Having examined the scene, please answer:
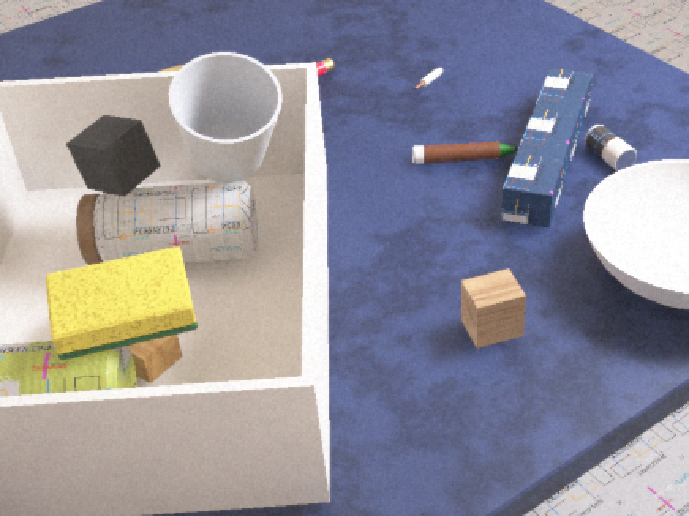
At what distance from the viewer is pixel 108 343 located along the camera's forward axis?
0.752 m

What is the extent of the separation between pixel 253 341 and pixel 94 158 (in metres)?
0.205

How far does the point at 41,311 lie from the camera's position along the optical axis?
2.958ft

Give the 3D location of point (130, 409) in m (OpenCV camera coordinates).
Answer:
(-0.134, 0.095, 0.665)

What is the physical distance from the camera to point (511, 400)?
0.791 meters

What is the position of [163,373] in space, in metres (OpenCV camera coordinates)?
(-0.142, 0.091, 0.835)

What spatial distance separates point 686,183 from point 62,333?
54.7 cm

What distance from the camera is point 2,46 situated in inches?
50.18

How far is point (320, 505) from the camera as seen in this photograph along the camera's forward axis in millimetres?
730

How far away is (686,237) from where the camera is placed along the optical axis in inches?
35.94

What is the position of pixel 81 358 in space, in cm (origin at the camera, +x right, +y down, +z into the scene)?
(-18.6, 7.2, 75.4)

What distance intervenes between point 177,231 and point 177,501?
0.831 ft

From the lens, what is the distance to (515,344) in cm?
83.5

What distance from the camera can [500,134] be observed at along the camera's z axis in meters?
1.063

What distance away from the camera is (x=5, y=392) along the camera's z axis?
2.452ft
